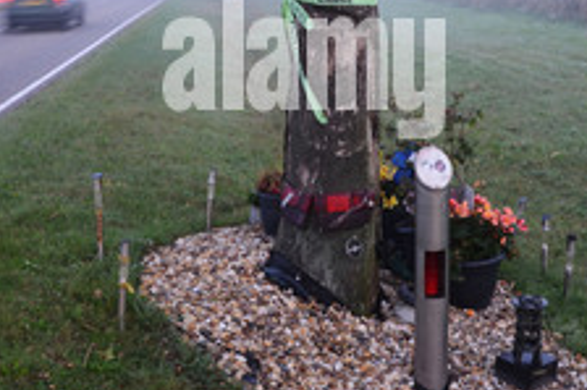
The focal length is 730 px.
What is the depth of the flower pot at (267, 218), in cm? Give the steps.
Edges: (268, 193), (269, 237)
Real span ≈ 31.0 cm
Span in the image = √((269 − 268)² + (237 − 193)²) = 44 px
Depth = focal length × real span ÷ span in the image = 730 × 31.0 ÷ 44 = 514.3 cm
